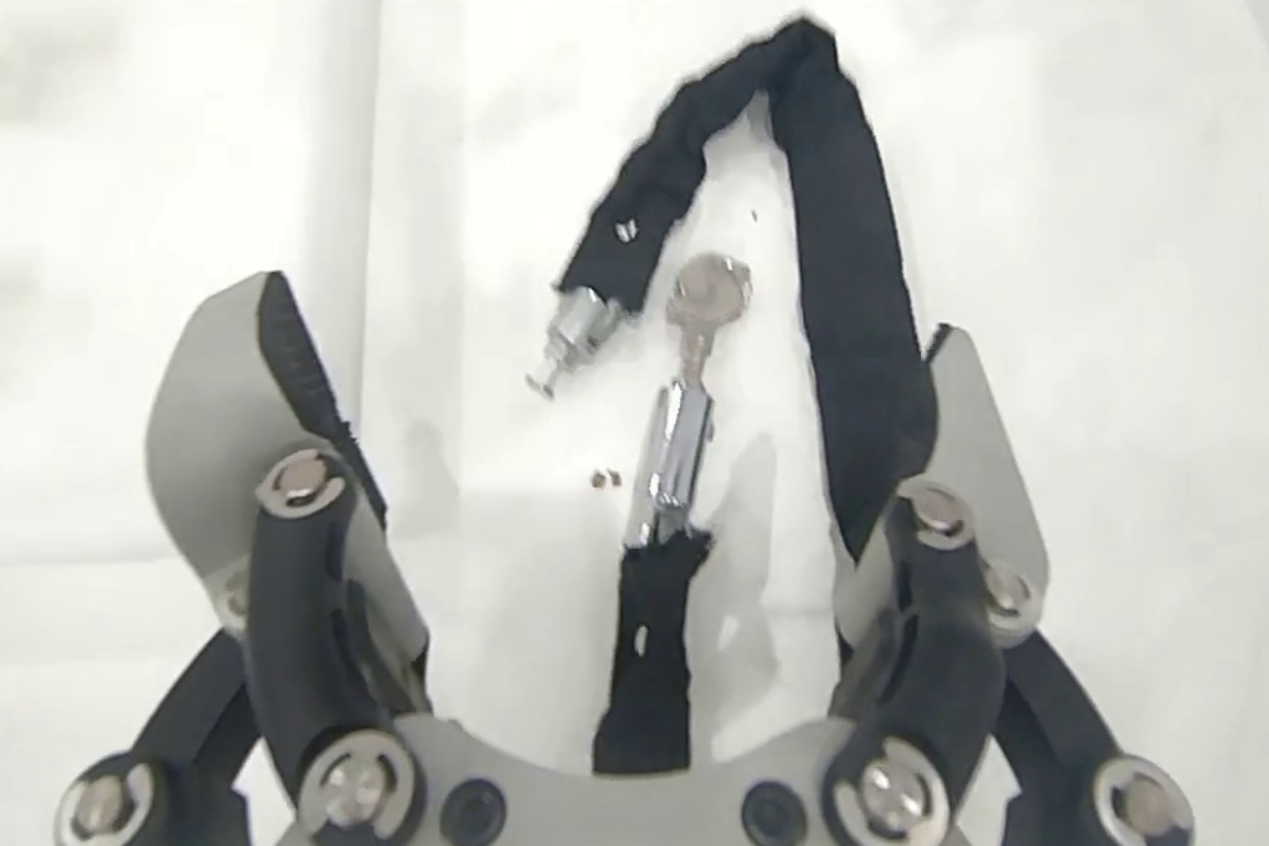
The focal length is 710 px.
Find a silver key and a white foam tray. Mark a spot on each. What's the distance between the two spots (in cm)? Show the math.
Silver key: at (710, 290), depth ≈ 23.4 cm
White foam tray: at (63, 80), depth ≈ 22.2 cm
Gap in the image plane ≈ 22.4 cm
Depth gap = 23.4 - 22.2 = 1.2 cm
Distance = sqrt(gap in the image plane^2 + depth gap^2) = sqrt(22.4^2 + 1.2^2) = 22.4 cm
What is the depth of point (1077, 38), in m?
0.276
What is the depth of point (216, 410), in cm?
8.9
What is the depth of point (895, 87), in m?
0.266
